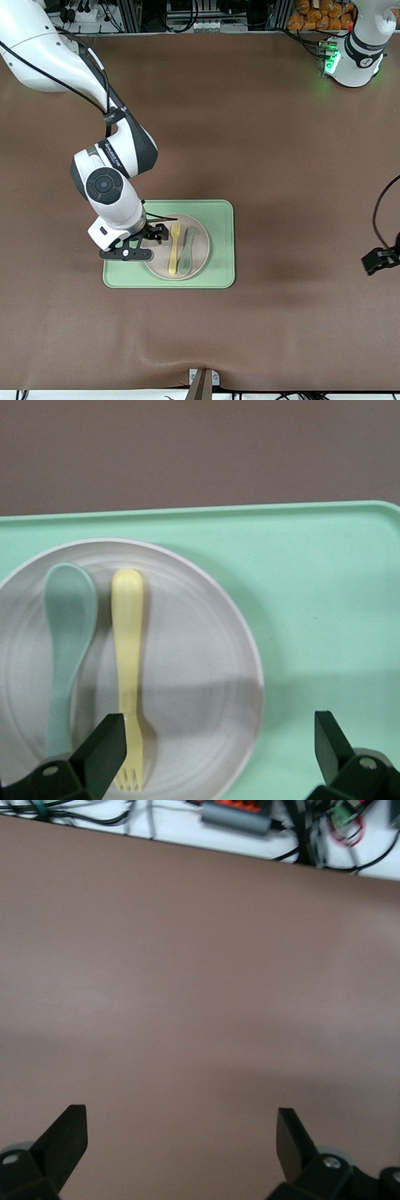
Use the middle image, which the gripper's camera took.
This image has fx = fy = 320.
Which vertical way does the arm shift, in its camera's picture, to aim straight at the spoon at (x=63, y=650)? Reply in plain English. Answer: Up, in its own frame.
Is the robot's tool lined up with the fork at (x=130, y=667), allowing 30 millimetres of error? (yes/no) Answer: no
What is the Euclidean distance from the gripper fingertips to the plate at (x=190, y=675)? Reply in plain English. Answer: About 70 millimetres straight-line.
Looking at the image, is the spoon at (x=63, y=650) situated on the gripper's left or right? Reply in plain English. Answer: Pretty sure it's left.
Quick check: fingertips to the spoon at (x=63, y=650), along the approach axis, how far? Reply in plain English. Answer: Around 56 millimetres to go.
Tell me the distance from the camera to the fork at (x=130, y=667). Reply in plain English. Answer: 219 millimetres or so.
